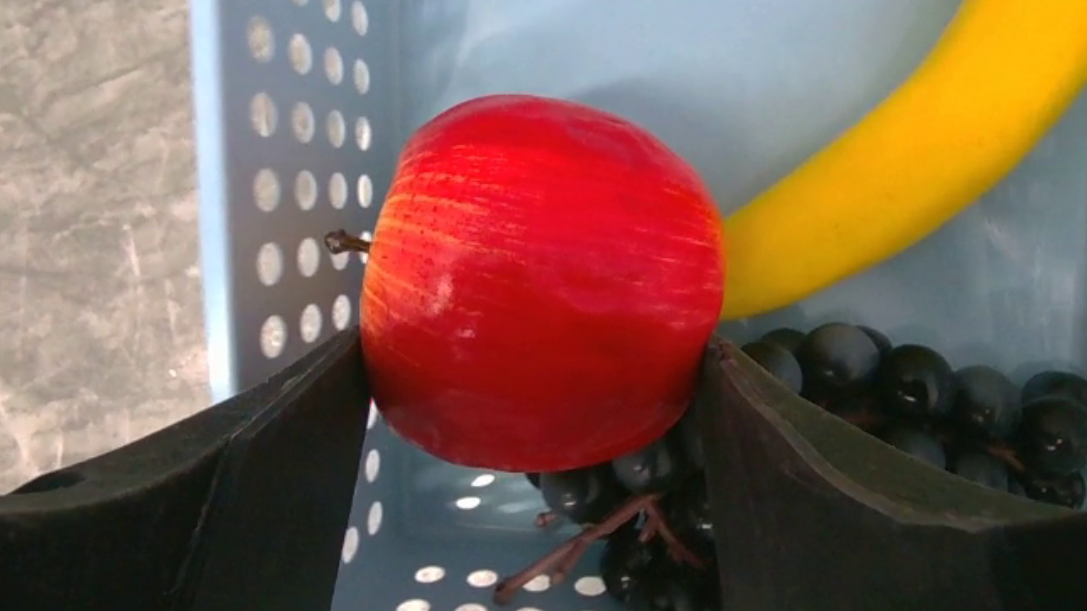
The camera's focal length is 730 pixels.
Query: Reply with right or left: which side of the red apple is the banana on in the image?
Result: right
Query: If the robot picked up the banana, which way would it have to carry it in the image to reach the red apple, down or up?
Result: down
Query: Robot gripper fingers open to 3 centimeters: is the red apple too wide to fit between them?
Result: yes
